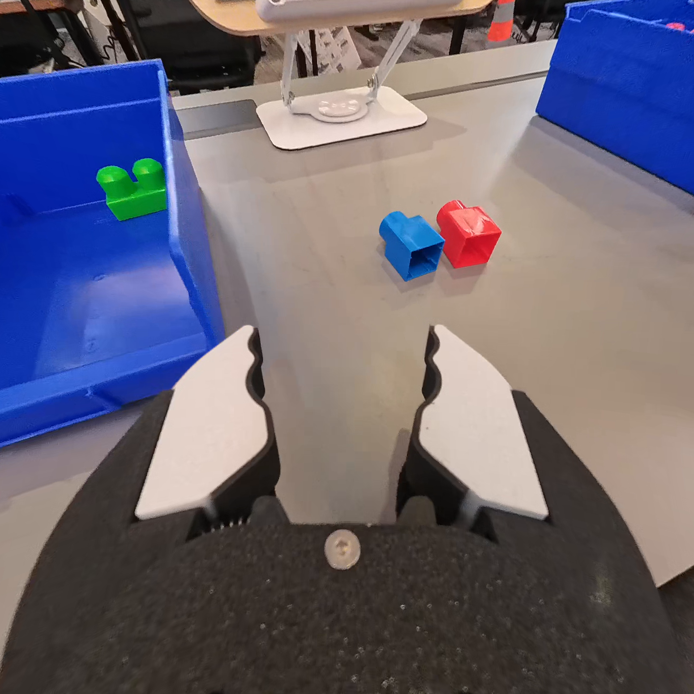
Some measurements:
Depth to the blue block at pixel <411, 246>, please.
224 mm
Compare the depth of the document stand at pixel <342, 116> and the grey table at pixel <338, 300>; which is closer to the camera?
the grey table
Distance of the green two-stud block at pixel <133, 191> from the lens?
287 mm
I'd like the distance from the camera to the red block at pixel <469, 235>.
228 mm
